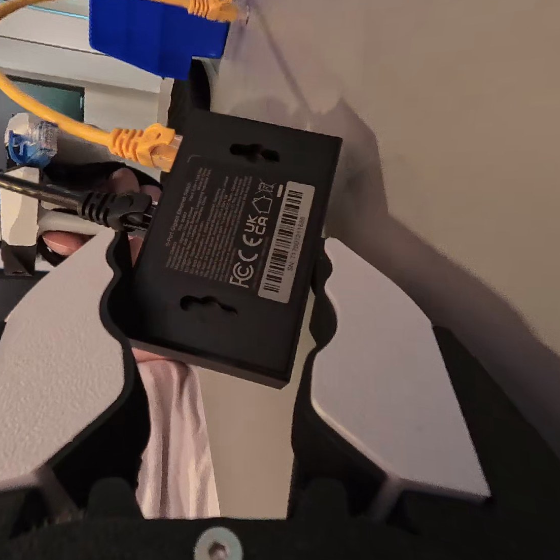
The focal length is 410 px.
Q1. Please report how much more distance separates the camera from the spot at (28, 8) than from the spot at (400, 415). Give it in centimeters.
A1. Approx. 210.0cm

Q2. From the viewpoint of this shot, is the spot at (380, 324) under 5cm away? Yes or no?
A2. No

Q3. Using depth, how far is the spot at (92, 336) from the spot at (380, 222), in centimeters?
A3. Approx. 10.0cm

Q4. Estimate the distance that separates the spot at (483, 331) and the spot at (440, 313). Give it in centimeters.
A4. Approx. 1.4cm

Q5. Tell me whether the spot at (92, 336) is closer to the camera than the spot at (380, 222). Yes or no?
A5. Yes

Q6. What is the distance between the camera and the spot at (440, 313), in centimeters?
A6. Approx. 12.0cm

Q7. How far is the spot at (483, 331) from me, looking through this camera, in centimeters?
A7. Approx. 10.8cm

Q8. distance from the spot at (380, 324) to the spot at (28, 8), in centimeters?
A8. Approx. 302.6cm

